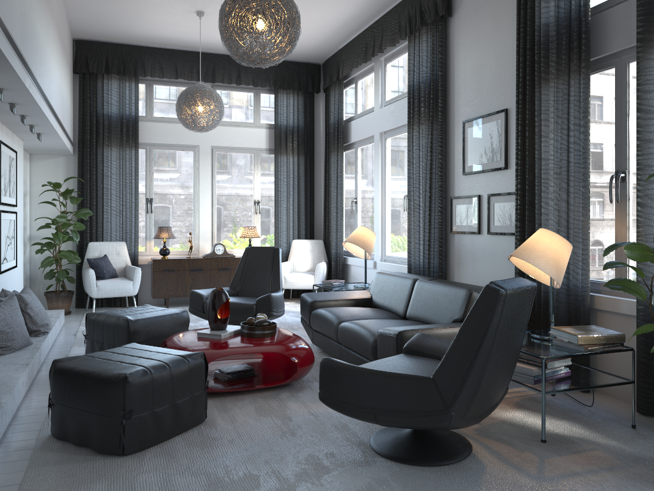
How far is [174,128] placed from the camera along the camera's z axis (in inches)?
293

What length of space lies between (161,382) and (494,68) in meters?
3.42

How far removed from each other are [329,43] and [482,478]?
586cm

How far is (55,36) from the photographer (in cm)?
508

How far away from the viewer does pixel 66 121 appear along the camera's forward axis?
6.13 meters

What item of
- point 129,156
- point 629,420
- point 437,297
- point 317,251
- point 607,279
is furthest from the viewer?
point 317,251

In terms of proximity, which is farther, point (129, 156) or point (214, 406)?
point (129, 156)

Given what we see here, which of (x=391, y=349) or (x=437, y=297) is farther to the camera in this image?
(x=437, y=297)

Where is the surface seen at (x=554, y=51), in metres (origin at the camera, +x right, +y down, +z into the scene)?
(1.50, -1.13, 3.73)

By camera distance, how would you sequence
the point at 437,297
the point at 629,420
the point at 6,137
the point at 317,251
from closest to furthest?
the point at 629,420, the point at 437,297, the point at 6,137, the point at 317,251

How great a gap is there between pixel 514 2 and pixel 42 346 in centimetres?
437

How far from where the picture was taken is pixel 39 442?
2705 millimetres

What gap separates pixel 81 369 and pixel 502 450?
79.0 inches

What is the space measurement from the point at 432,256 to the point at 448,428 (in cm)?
296

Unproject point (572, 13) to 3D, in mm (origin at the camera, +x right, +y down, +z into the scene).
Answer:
(1573, -1338, 3625)

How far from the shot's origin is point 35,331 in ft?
14.8

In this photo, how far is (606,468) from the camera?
2.41 meters

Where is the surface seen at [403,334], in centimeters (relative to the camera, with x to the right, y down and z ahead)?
(44, 64, 325)

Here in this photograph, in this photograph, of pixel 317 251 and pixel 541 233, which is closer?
pixel 541 233

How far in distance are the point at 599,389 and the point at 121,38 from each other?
6323 millimetres

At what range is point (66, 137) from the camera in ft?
20.0

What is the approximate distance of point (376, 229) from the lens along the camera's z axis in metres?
6.56

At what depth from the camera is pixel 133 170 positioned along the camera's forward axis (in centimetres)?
717
